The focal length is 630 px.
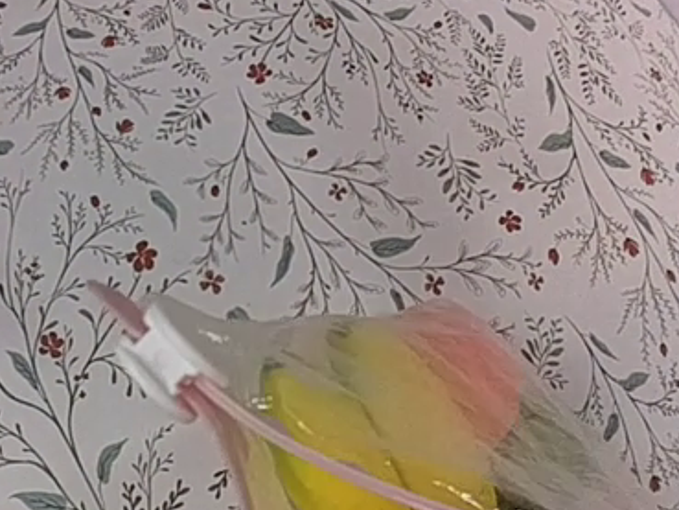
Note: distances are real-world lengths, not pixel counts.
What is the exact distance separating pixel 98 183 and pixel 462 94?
0.275 metres

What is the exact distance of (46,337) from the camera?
1.106 feet

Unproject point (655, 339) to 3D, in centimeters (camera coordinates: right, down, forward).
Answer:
(23.4, 5.8, 41.9)

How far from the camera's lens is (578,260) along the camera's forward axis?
1.412 feet

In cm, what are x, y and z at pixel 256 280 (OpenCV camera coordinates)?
(-5.0, 1.6, 37.7)

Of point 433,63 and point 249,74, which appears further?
point 433,63

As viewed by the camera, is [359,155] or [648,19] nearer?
[359,155]

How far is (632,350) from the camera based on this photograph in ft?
1.351

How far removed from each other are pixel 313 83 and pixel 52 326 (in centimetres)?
24.7

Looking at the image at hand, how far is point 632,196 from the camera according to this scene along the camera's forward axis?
1.527 ft

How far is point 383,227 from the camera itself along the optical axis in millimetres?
409

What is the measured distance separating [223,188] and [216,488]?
0.612 feet

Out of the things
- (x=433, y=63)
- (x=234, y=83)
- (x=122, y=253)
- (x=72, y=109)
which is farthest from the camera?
(x=433, y=63)

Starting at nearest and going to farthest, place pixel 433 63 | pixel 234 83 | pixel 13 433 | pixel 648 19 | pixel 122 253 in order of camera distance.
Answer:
1. pixel 13 433
2. pixel 122 253
3. pixel 234 83
4. pixel 433 63
5. pixel 648 19

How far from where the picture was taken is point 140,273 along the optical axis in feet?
1.195

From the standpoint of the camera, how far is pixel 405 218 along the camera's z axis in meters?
0.414

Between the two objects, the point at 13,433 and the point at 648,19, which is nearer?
the point at 13,433

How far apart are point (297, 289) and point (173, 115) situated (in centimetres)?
14.9

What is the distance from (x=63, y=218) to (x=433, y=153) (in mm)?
255

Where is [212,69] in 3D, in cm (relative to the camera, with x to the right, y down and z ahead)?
(-8.9, -13.5, 43.4)

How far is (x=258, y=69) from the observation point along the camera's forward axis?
441 mm

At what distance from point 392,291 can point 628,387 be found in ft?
0.597

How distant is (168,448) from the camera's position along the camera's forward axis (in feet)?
1.077
